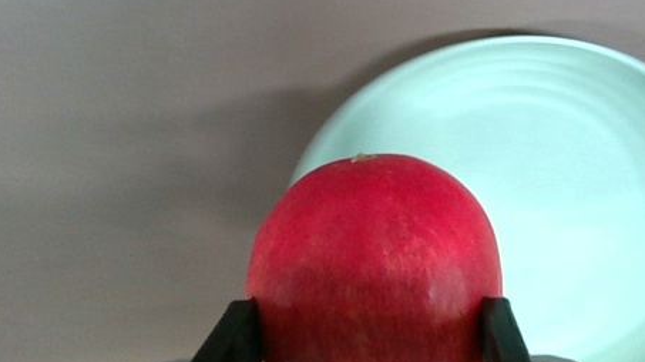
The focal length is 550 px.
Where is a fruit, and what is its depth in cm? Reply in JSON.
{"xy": [376, 265], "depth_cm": 13.1}
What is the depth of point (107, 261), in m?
0.31
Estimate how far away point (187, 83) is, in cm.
27.2
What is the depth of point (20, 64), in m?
0.27
